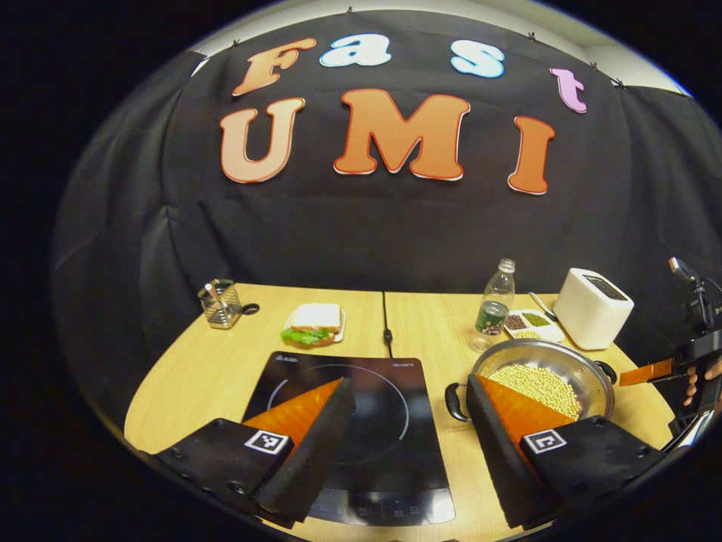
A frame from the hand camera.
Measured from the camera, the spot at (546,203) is 53.0 centimetres away.
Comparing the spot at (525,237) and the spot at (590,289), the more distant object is the spot at (525,237).
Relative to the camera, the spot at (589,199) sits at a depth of 47.3 centimetres.
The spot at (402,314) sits 60.1 centimetres from the camera.
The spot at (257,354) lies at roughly 42.7 centimetres from the camera.
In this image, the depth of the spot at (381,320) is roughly 57.6 centimetres.
